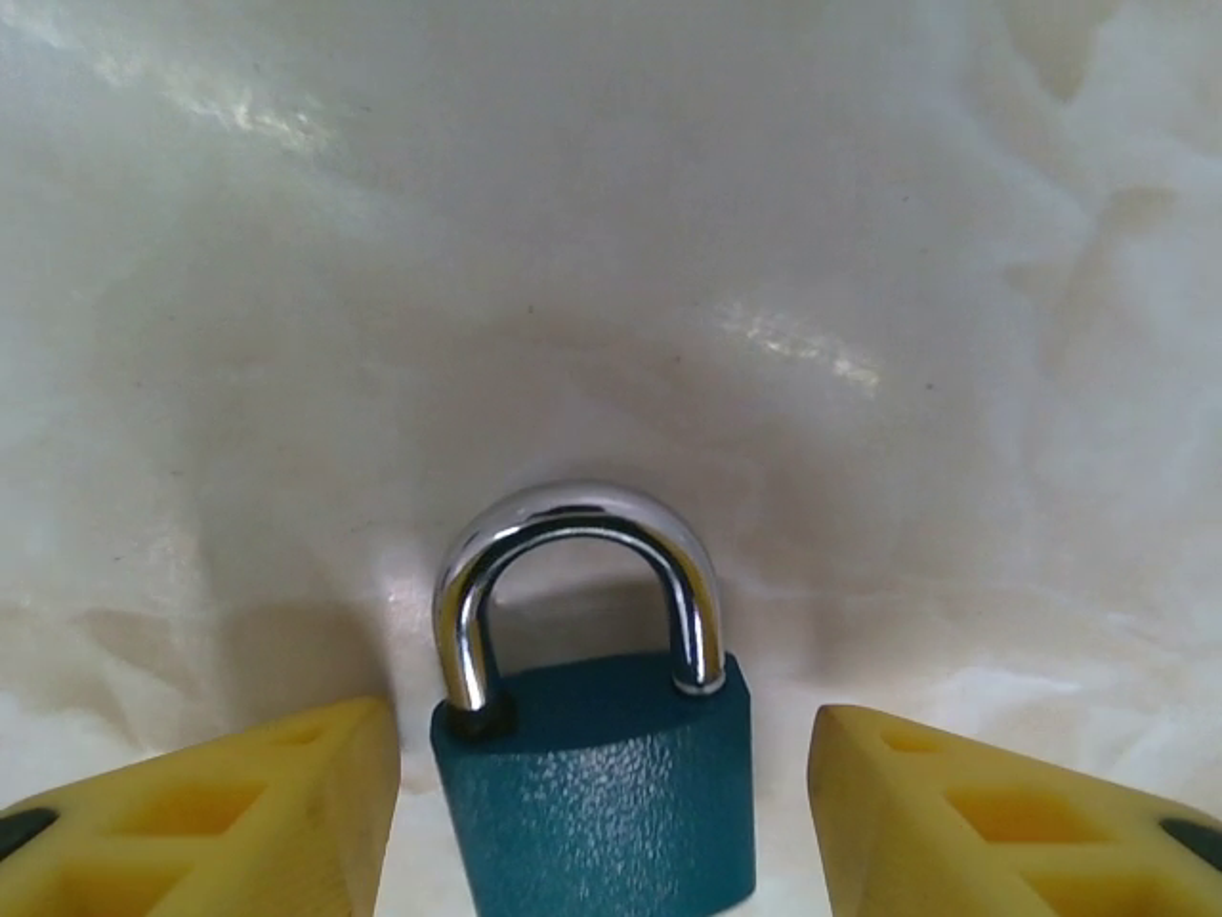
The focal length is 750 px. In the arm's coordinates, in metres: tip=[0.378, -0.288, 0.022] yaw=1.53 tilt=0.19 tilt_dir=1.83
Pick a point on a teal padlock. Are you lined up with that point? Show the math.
Teal padlock: at (592, 812)
Where the gripper would land: (604, 739)
Gap right in the picture: about -0.003 m
Gap up in the picture: about -0.002 m
Picture right, in the arm's axes = (cos(yaw), sin(yaw)) = (cos(1.53), sin(1.53)) = (0.041, 0.999)
Picture up, in the arm's axes = (-sin(yaw), cos(yaw)) = (-0.999, 0.041)
Move = gap right * picture right + gap up * picture up = -0.003 * (0.041, 0.999) + (-0.002) * (-0.999, 0.041) = (0.002, -0.003) m
New position = tip + move = (0.378, -0.288) + (0.002, -0.003) = (0.380, -0.291) m
Length of the move = sqrt(0.002^2 + (-0.003)^2) = 0.004 m
Lined up (within 0.02 m)? 0.004 < 0.02, so yes
